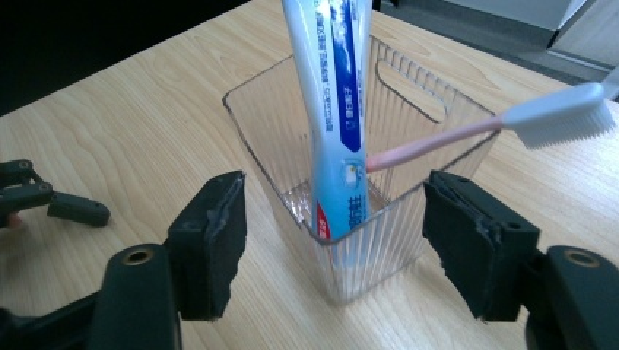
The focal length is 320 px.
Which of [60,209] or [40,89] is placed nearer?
[60,209]

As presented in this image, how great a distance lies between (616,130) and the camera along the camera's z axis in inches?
10.32

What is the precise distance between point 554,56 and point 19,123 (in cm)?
164.5

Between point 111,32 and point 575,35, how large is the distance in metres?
1.690

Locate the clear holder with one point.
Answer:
[408,219]

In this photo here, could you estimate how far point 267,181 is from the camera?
16.0cm

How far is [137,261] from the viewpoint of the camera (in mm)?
63

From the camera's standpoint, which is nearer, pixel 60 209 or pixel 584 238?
pixel 584 238

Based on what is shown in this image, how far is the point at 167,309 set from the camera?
5.1 centimetres

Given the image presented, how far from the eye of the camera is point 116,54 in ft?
1.756

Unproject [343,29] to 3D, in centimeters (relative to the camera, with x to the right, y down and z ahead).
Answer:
(1.7, -7.1, 15.5)

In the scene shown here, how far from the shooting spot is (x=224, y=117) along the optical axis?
327 millimetres

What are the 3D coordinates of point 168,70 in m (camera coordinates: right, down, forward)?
(-0.175, -0.130, 0.395)

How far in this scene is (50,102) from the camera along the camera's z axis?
0.382 m

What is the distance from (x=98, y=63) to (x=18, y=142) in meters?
0.237

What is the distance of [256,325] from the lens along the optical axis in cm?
20.0

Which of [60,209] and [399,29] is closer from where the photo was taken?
[60,209]

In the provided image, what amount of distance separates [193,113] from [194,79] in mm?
63

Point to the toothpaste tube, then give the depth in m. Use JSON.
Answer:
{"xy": [332, 110], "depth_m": 0.160}
